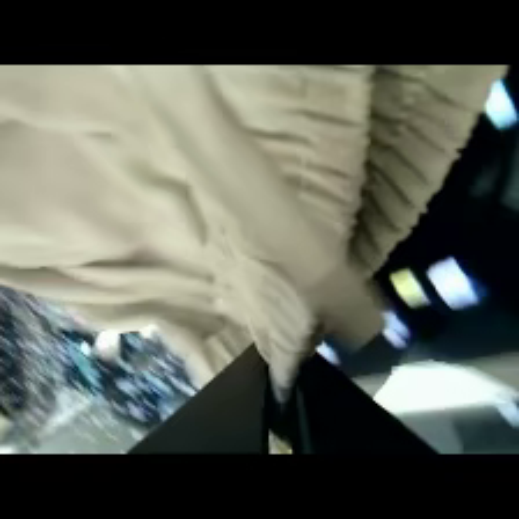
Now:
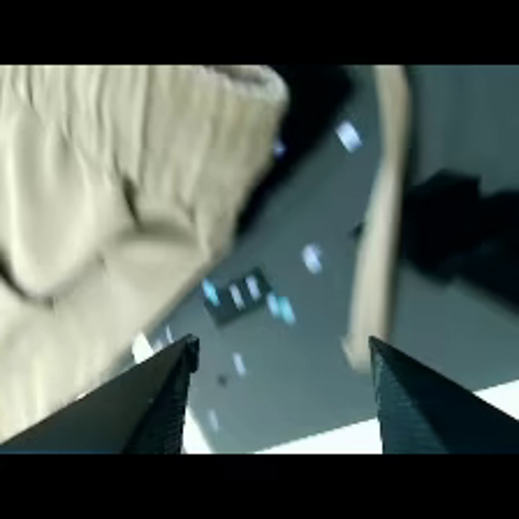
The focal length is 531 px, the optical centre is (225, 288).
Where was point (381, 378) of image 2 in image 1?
on the gripper
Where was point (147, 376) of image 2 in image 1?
on the gripper
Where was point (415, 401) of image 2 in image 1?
on the gripper
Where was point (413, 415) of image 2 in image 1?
on the gripper
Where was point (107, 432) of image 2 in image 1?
on the gripper
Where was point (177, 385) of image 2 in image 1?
on the gripper
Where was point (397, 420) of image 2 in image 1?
on the gripper
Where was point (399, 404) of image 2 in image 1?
on the gripper
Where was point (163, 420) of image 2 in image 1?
on the gripper
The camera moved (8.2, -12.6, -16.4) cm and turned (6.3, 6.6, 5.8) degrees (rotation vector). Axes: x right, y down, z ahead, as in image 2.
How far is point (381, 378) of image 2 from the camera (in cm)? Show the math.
Same point in image 1: it moves with the camera, so can't triangulate
Estimated depth ≈ 14.9 cm
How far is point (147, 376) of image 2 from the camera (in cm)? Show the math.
Same point in image 1: it moves with the camera, so can't triangulate
Estimated depth ≈ 13.4 cm
